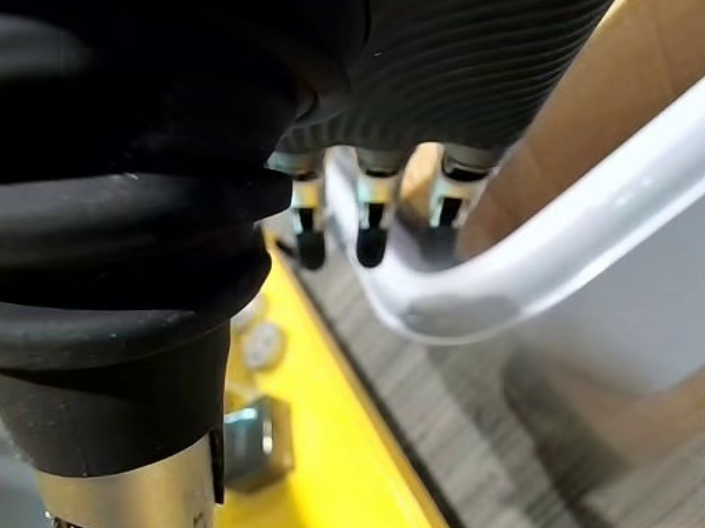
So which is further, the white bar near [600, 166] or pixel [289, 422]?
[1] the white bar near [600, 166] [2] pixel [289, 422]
[2] pixel [289, 422]
